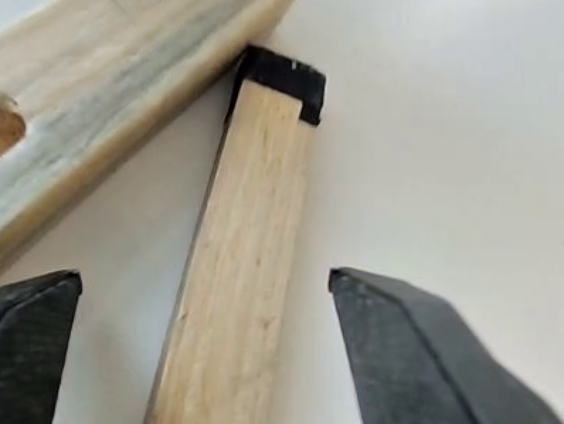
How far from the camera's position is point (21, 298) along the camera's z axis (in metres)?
0.069

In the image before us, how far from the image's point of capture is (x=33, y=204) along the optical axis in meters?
0.084

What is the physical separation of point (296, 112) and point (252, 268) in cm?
5.0

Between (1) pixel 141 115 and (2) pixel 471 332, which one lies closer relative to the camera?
(2) pixel 471 332

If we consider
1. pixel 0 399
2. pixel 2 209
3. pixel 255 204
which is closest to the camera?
pixel 0 399

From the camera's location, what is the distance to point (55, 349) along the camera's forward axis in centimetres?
7.8

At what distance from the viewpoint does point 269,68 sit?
0.430ft

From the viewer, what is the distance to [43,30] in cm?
9.8

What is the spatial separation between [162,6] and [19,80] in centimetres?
4.3

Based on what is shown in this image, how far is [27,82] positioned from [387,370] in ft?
0.311

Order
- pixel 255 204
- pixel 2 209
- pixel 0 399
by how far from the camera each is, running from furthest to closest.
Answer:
1. pixel 255 204
2. pixel 2 209
3. pixel 0 399

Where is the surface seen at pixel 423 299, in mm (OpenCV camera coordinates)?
(23, 15, 75)

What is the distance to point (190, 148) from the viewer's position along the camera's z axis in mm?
127

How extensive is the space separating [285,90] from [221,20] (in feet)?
0.084

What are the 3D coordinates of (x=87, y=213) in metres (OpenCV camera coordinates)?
(-0.051, 0.000, 0.108)

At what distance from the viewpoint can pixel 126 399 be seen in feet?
0.309

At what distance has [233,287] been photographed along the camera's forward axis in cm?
10.1

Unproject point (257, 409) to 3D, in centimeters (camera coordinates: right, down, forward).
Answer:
(-0.5, 4.0, 8.4)

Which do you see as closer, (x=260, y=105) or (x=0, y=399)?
(x=0, y=399)

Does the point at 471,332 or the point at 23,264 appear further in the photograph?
the point at 23,264

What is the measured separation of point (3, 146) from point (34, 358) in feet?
0.154

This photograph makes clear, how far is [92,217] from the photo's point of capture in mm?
108

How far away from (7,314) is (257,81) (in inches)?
3.63
